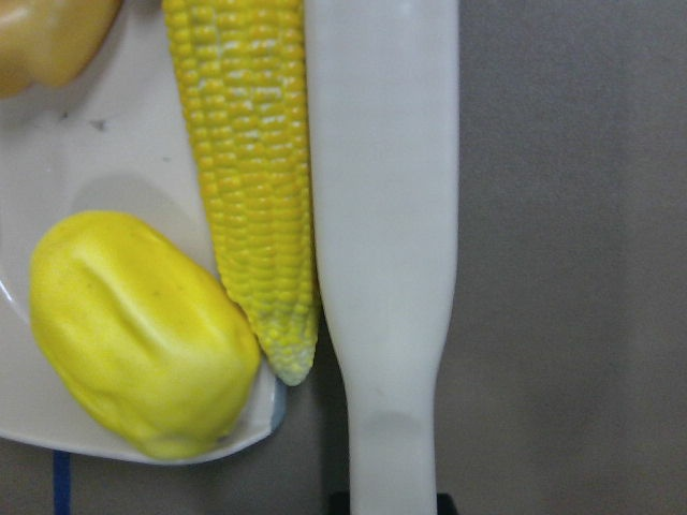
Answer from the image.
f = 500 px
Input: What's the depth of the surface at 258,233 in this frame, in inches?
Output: About 6.1 inches from the camera.
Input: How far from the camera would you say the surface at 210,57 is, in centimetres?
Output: It's 13.9 centimetres away.
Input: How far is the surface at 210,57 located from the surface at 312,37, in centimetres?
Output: roughly 3.5 centimetres
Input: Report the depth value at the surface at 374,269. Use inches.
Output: Around 4.9 inches.
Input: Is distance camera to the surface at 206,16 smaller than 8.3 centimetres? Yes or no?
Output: no
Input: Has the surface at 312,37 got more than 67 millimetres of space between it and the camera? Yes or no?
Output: yes
